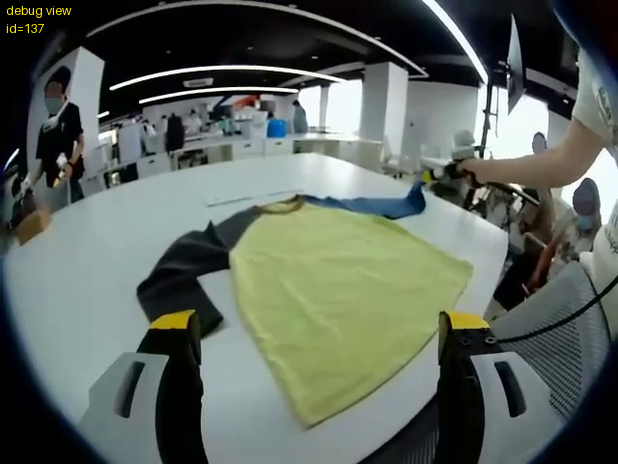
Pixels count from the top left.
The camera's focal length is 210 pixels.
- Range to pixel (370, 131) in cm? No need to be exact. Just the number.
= 383
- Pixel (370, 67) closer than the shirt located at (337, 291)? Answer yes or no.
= No.
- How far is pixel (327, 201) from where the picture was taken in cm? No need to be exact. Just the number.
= 52
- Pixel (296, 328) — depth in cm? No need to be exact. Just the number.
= 21
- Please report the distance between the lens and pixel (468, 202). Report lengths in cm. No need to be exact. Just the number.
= 80
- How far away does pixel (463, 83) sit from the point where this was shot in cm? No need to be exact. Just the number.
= 261
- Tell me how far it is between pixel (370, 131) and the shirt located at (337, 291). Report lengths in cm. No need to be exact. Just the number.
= 428
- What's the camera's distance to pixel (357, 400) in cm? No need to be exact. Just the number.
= 13
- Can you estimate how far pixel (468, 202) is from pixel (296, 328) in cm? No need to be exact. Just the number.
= 100
